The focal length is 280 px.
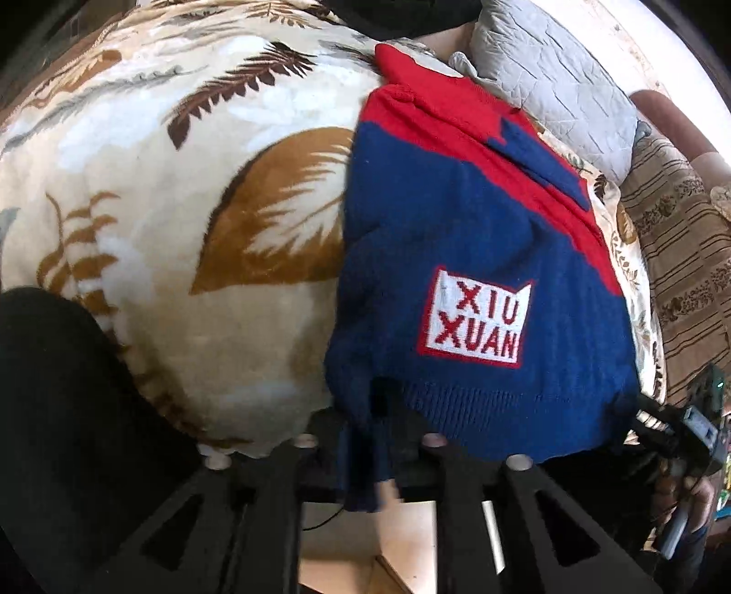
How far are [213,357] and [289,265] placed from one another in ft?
0.17

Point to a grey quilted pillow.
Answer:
(558, 78)

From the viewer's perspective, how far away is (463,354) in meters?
0.13

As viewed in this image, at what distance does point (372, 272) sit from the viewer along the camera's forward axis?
12.5 centimetres

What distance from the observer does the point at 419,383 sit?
0.407ft

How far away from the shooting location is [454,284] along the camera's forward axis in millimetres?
138

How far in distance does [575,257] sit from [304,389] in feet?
0.89

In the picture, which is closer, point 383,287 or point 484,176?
point 383,287

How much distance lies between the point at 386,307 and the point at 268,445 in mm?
79

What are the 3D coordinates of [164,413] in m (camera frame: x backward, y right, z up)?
(-0.097, -0.090, -0.045)

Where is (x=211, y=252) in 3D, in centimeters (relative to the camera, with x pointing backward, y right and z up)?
(-10.8, -6.7, 2.7)

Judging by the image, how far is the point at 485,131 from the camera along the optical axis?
243 mm

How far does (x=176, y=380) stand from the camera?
94 millimetres

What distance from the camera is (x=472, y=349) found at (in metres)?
0.14

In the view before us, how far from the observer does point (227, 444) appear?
0.343ft

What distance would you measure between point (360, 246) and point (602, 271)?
13.12 inches

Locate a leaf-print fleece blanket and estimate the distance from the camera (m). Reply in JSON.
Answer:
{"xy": [183, 206], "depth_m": 0.107}

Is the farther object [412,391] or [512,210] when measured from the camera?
[512,210]

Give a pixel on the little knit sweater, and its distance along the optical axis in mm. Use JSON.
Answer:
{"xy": [457, 238], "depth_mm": 151}

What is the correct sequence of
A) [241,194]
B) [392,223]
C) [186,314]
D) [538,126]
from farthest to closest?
1. [538,126]
2. [392,223]
3. [241,194]
4. [186,314]
